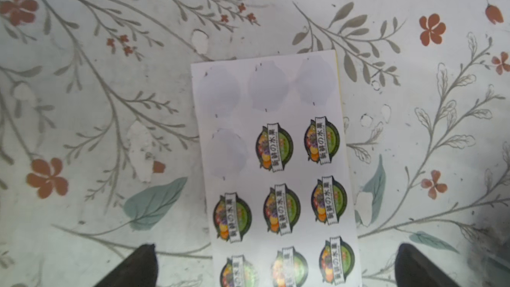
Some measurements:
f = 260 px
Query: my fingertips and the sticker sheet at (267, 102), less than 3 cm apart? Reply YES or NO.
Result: NO
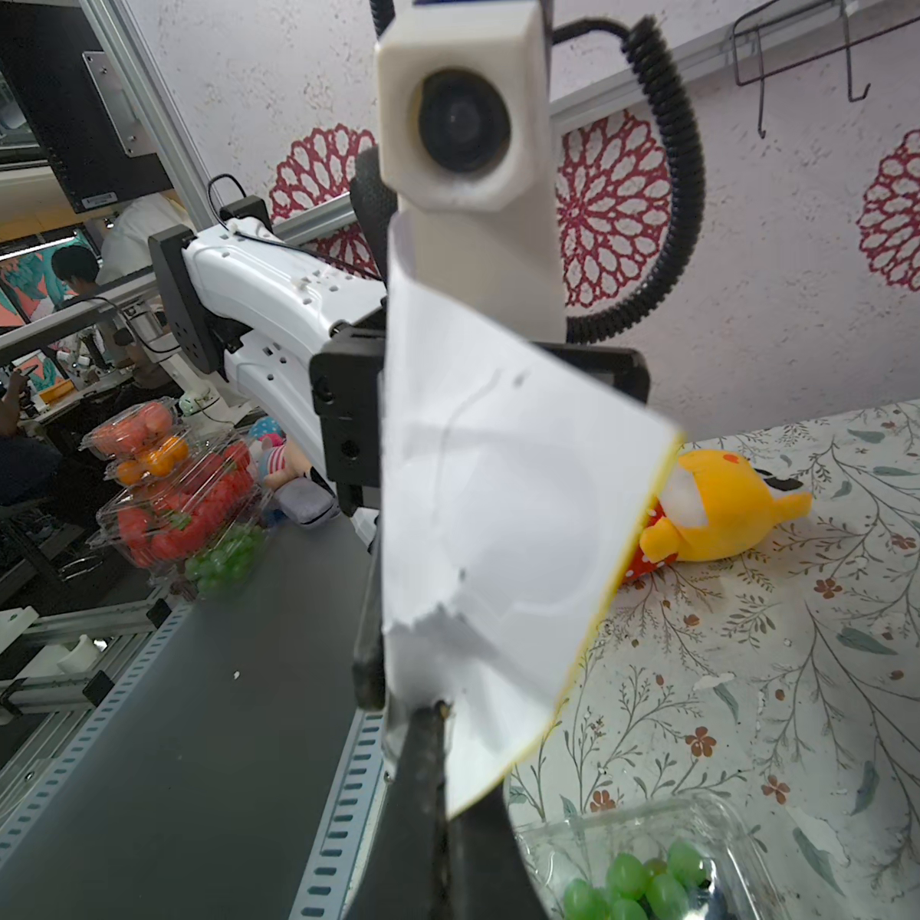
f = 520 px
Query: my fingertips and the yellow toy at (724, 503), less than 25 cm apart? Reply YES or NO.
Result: NO
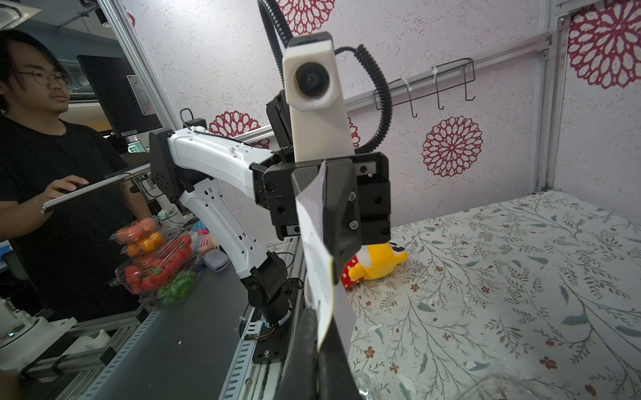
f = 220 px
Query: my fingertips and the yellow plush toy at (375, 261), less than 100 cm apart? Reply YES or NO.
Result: YES
